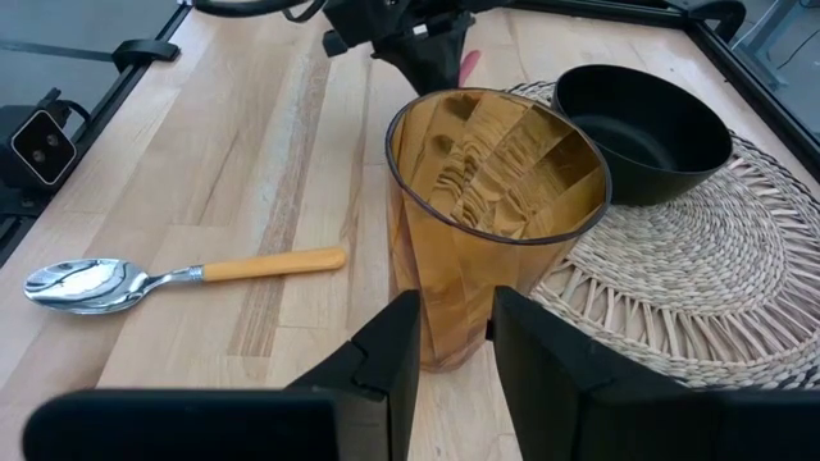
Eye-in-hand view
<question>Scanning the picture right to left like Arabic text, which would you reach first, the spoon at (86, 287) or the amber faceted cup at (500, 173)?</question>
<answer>the amber faceted cup</answer>
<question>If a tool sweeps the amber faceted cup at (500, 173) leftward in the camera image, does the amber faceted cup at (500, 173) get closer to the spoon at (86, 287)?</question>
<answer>yes</answer>
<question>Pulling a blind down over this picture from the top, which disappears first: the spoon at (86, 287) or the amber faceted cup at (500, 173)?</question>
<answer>the amber faceted cup</answer>
